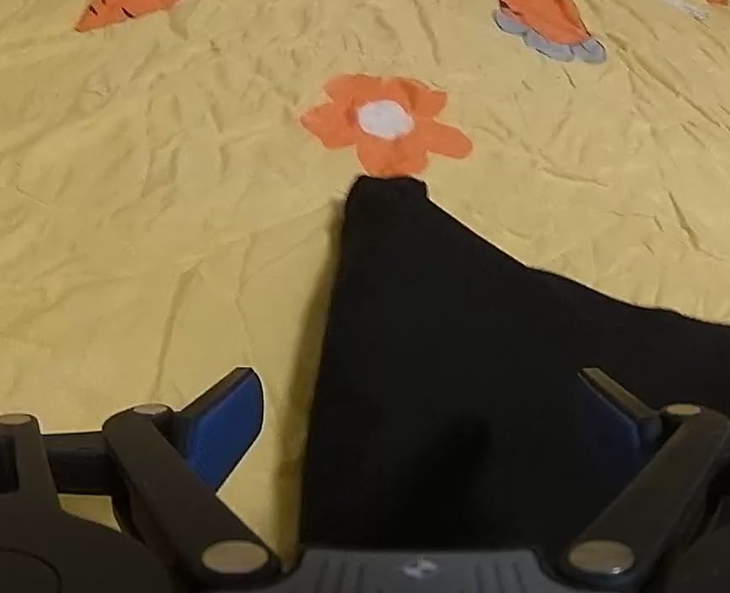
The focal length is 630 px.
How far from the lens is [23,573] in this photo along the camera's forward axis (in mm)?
58

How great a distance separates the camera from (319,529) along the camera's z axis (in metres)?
0.186

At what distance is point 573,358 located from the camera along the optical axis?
251mm

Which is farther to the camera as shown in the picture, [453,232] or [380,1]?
[380,1]

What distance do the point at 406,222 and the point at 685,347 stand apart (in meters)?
0.146

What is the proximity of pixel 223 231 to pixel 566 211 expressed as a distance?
0.185 metres

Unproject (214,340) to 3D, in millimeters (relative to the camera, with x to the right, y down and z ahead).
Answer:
(-58, 17, 235)

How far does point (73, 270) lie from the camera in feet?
0.777

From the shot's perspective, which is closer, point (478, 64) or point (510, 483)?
point (510, 483)

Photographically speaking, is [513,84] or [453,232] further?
[513,84]

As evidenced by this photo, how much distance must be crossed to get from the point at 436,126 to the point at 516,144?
51mm

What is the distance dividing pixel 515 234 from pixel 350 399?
0.458 ft

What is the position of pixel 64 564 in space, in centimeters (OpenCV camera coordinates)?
(-3.5, 3.1, 6.1)

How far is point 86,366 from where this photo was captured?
0.215 m

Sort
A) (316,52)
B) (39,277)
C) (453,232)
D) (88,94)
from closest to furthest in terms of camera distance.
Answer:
(39,277), (453,232), (88,94), (316,52)

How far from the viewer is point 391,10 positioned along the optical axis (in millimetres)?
427

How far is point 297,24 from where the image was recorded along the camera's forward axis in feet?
1.262

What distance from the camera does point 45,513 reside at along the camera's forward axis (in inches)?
2.72

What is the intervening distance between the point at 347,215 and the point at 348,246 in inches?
0.78

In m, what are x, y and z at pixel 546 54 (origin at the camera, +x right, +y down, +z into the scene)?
(0.137, -0.185, 0.439)

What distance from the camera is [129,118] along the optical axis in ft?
0.973

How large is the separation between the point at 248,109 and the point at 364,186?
0.092 m

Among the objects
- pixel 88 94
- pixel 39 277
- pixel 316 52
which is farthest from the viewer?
pixel 316 52
